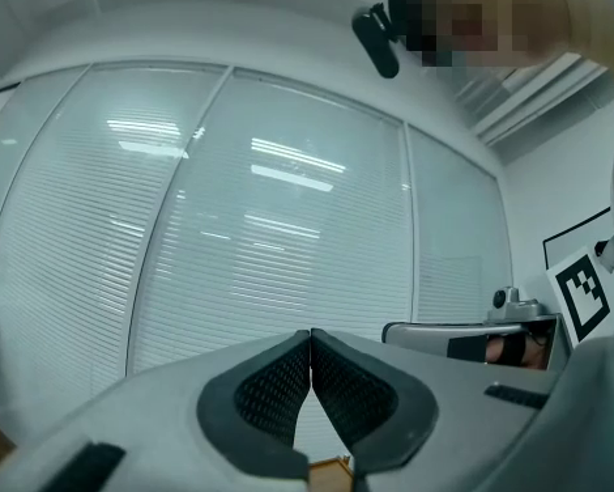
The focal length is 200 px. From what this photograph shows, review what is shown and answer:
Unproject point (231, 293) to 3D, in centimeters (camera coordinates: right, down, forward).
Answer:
(-25.0, 16.2, 63.3)

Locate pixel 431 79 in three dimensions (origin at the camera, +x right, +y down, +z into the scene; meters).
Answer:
(1.179, -1.532, 1.308)

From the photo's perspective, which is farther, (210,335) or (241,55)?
(241,55)

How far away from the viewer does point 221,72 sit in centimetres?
78.9

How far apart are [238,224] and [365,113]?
942mm

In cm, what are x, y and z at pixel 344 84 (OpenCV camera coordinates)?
(22.7, -95.8, 95.8)

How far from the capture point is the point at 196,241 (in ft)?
2.067

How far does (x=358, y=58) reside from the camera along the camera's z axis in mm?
1073

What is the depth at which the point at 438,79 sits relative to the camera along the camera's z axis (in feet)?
4.446

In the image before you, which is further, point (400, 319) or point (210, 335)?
point (400, 319)

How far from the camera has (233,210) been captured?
68.5 cm

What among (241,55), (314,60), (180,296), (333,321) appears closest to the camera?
(180,296)

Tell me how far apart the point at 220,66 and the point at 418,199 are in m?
1.289

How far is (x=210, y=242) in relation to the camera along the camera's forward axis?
2.111 ft

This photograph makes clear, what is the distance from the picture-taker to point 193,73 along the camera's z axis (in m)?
0.750

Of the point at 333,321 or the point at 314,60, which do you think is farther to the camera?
the point at 314,60

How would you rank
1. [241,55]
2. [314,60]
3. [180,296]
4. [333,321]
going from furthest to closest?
[314,60]
[241,55]
[333,321]
[180,296]

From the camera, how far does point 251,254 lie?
0.674 m

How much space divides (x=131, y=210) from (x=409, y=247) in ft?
3.778

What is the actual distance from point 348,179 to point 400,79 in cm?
115.2

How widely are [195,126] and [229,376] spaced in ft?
3.117

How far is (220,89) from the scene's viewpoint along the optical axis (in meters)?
0.759

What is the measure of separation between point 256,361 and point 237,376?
1.1 cm
